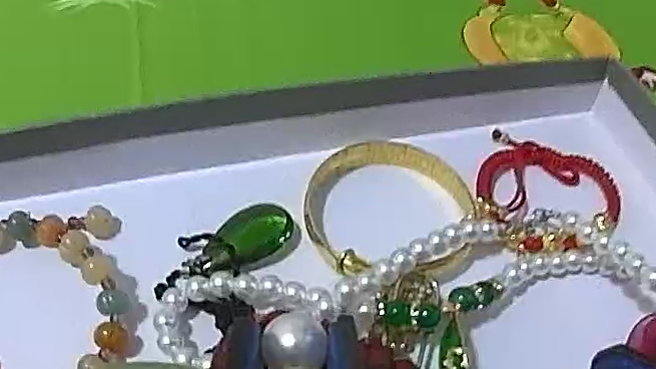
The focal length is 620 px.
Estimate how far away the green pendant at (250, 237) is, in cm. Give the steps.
Real size ≈ 3.3 cm
Edge pixels: (202, 258), (294, 219)
Size in pixels = √((294 − 202)² + (258 − 219)²) = 100 px
Distance from the camera = focal length × real size / size in pixels = 620 × 3.3 / 100 = 20.5 cm
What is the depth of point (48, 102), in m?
0.250
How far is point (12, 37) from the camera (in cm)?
28.4
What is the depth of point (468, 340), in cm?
18.2
